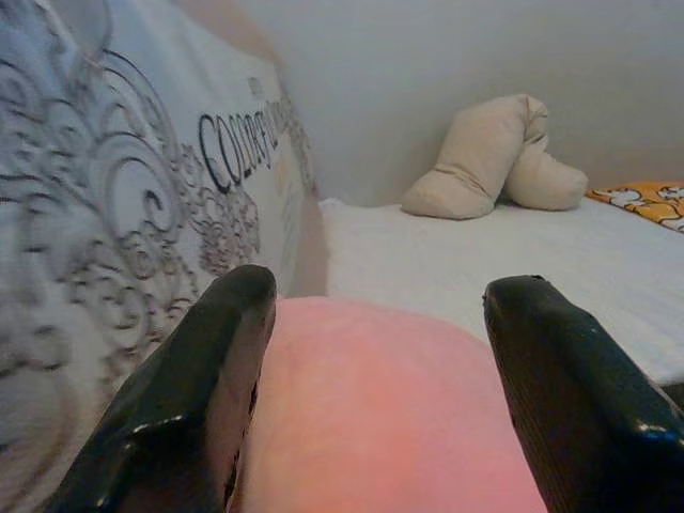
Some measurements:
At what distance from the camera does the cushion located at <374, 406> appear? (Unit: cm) 25.4
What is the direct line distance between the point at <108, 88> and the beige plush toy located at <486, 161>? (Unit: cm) 110.6
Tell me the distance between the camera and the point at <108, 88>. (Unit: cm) 19.2
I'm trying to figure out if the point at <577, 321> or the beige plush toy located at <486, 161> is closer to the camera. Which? point at <577, 321>
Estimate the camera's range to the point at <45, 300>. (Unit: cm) 12.6
